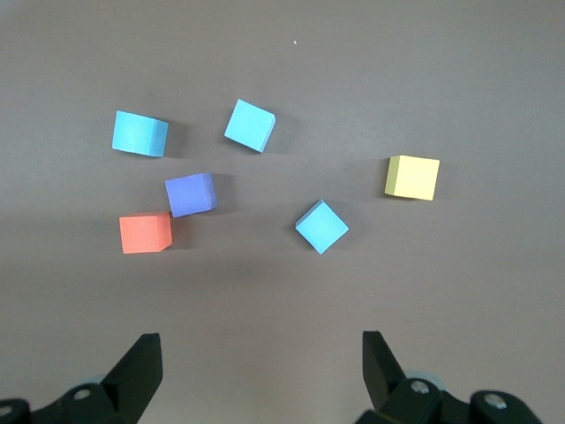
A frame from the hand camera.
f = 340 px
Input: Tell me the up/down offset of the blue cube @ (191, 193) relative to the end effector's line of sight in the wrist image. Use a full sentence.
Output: In the gripper's frame, the blue cube @ (191, 193) sits relative to its pointing line, up or down, at 4.7 centimetres up.
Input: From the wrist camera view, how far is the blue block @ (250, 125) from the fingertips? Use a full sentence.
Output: The distance from the fingertips to the blue block @ (250, 125) is 40.5 centimetres.
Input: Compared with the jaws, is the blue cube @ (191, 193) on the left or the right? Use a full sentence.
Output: To bring the tool in line with the blue cube @ (191, 193), nudge it left.
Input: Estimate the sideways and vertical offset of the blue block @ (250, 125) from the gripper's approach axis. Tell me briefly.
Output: Move the gripper 3.8 centimetres left and 15.0 centimetres up.
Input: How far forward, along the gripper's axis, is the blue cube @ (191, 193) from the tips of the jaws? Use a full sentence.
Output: Projected onto the approach axis, the distance from the fingertips to the blue cube @ (191, 193) comes to 38.4 centimetres.
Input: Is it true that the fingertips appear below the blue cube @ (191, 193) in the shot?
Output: Yes.
